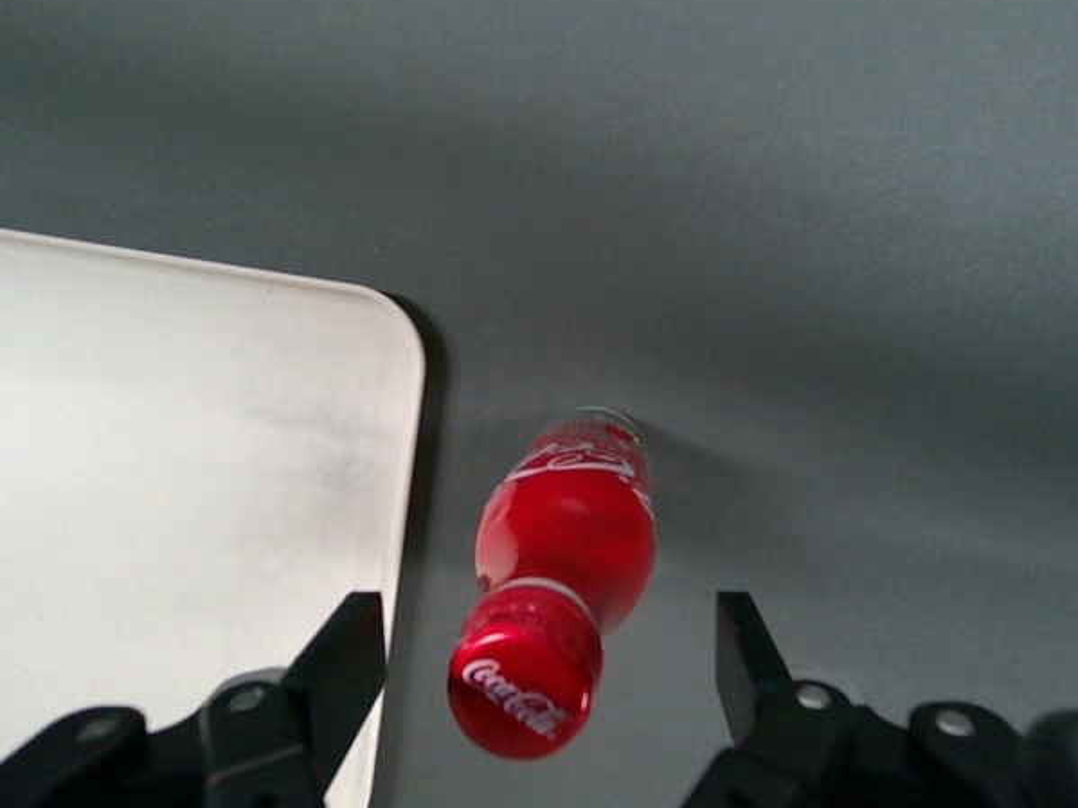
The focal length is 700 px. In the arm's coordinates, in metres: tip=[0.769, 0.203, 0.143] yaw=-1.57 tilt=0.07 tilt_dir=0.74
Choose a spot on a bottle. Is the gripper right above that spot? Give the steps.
Bottle: at (564, 565)
Spot straight below the gripper: (540, 615)
Gap right in the picture ~ 0.007 m
Gap up in the picture ~ 0.015 m
Picture right, in the arm's axes = (cos(yaw), sin(yaw)) = (cos(-1.57), sin(-1.57)) = (0.001, -1.000)
Picture up, in the arm's axes = (-sin(yaw), cos(yaw)) = (1.000, 0.001)
Move = gap right * picture right + gap up * picture up = 0.007 * (0.001, -1.000) + 0.015 * (1.000, 0.001) = (0.015, -0.007) m
Goal = tip + move = (0.769, 0.203) + (0.015, -0.007) = (0.784, 0.196) m
Length of the move = sqrt(0.015**2 + (-0.007)**2) = 0.017 m
Lined up (within 0.02 m)? 0.017 < 0.02, so yes
